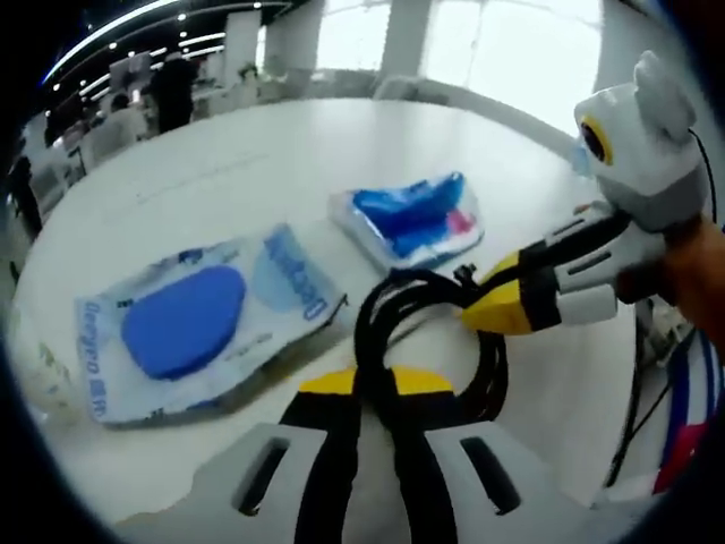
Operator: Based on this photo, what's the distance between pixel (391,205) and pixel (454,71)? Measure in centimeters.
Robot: Around 256 centimeters
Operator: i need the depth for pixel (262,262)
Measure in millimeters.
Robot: Around 164 millimeters
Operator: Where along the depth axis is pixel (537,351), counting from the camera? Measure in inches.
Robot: Around 6 inches
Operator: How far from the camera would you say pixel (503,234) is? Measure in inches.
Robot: Around 10 inches
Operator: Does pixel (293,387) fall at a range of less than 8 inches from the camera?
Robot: Yep
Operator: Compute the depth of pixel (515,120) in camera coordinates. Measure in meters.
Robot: Around 1.53 meters
